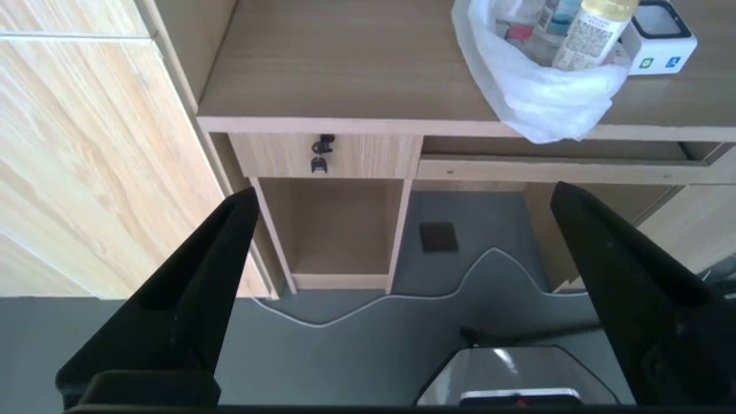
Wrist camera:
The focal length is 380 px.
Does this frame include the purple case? no
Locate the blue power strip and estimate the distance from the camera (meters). I'd need a view that shows the blue power strip, and this one doesn't.
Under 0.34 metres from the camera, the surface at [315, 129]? no
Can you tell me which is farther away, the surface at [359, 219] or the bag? the surface at [359, 219]
